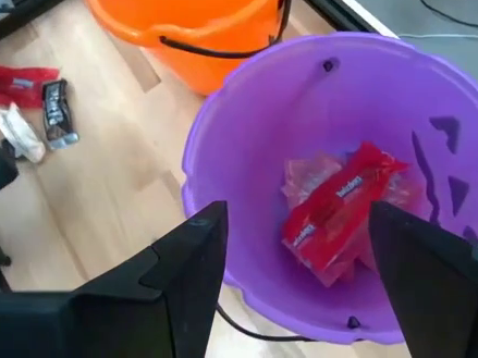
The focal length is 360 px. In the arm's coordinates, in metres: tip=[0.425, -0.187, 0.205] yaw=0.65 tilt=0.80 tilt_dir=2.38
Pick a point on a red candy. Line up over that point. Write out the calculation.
Red candy: pixel (346, 211)
Going straight down, the gripper lands at: (327, 281)
Error right in the image: about 0.020 m
Error up in the image: about 0.054 m
Image right, in the arm's axes = (cos(yaw), sin(yaw)) = (cos(0.65), sin(0.65)) = (0.796, 0.605)
Image up, in the arm's axes = (-sin(yaw), cos(yaw)) = (-0.605, 0.796)
Move = error right * image right + error up * image up = 0.020 * (0.796, 0.605) + 0.054 * (-0.605, 0.796) = (-0.017, 0.055) m
Goal = tip + move = (0.425, -0.187) + (-0.017, 0.055) = (0.408, -0.132) m
Length of the move = sqrt((-0.017)^2 + 0.055^2) = 0.058 m
Lined up to begin with (within 0.02 m)? 0.058 >= 0.02, so no
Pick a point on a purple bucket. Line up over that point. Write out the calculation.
Purple bucket: pixel (243, 152)
Going straight down, the gripper lands at: (327, 281)
Error right in the image: about -0.054 m
Error up in the image: about 0.086 m
Image right, in the arm's axes = (cos(yaw), sin(yaw)) = (cos(0.65), sin(0.65)) = (0.796, 0.605)
Image up, in the arm's axes = (-sin(yaw), cos(yaw)) = (-0.605, 0.796)
Move = error right * image right + error up * image up = -0.054 * (0.796, 0.605) + 0.086 * (-0.605, 0.796) = (-0.095, 0.036) m
Goal = tip + move = (0.425, -0.187) + (-0.095, 0.036) = (0.330, -0.151) m
Length of the move = sqrt((-0.095)^2 + 0.036^2) = 0.102 m
Lined up to begin with (within 0.02 m)? 0.102 >= 0.02, so no
